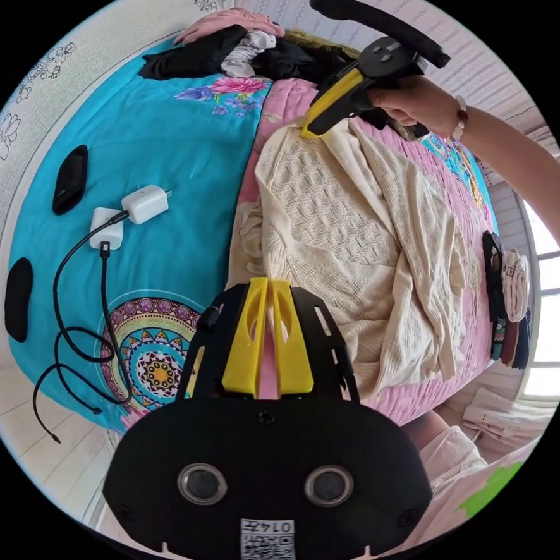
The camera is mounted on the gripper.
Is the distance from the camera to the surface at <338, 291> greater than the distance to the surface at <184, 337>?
yes
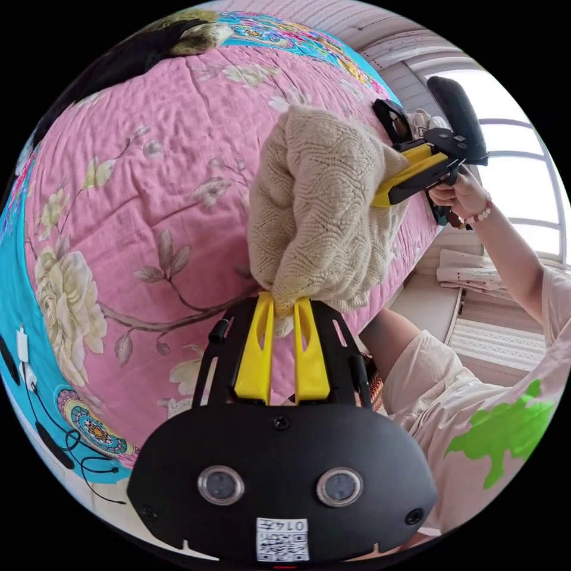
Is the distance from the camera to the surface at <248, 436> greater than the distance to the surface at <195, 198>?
no
